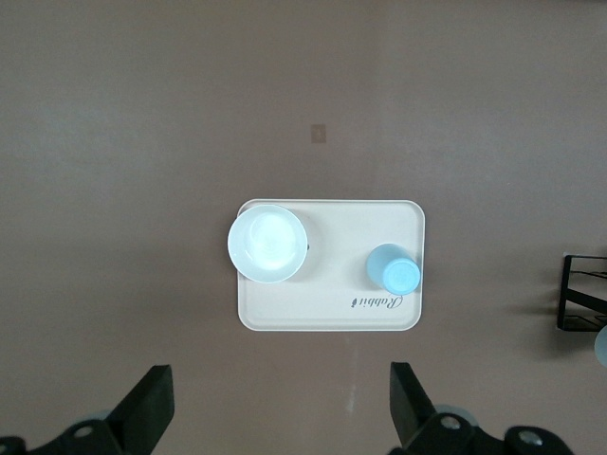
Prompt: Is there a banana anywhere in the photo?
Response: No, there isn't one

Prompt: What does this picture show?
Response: A view from above of a white tray holding a pale bowl and a light blue cup on a brownish surface, with black gripper parts at the bottom and a black rack-like object at the right edge.

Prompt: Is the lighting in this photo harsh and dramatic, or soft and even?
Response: Soft and fairly even

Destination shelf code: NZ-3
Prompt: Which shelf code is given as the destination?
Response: The destination shelf code is NZ-3.

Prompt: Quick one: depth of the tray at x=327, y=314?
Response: ~0.619 m

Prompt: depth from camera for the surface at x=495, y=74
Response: ~0.586 m

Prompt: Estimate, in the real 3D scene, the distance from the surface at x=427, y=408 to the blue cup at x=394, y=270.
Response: ~0.420 m

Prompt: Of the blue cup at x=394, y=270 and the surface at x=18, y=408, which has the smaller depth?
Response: The blue cup at x=394, y=270

